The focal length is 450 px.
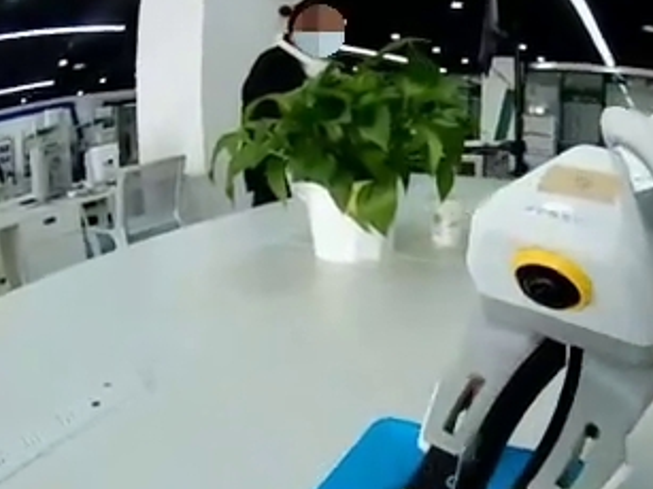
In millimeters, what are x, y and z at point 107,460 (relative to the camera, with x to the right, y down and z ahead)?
(-176, 151, 285)

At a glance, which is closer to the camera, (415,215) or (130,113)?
(415,215)

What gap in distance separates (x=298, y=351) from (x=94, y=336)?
284mm

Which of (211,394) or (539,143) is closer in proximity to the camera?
(211,394)

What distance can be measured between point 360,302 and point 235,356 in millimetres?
176

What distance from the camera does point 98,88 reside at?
210.58 inches

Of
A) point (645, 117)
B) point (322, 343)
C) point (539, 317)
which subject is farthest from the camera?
point (322, 343)

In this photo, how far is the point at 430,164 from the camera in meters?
0.607

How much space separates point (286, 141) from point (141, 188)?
2.016 m

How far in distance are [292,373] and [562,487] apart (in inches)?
11.61

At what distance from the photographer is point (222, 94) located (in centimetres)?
309.3

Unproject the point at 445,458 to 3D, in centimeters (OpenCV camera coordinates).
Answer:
(4.3, 8.1, 15.2)

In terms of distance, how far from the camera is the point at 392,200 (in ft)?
1.965

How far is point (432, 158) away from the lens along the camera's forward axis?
1.963ft

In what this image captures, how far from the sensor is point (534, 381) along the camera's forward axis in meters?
0.161

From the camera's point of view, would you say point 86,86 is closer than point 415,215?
No

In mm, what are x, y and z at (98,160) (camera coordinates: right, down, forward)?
(-1768, -684, 3105)

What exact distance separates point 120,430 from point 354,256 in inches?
18.10

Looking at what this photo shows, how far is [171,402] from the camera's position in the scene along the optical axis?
35.8cm

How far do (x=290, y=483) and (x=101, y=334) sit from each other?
1.215 ft

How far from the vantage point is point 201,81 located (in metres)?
2.946

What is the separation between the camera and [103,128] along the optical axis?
5.434 m

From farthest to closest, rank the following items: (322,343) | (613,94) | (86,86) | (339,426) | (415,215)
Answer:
(86,86)
(613,94)
(415,215)
(322,343)
(339,426)
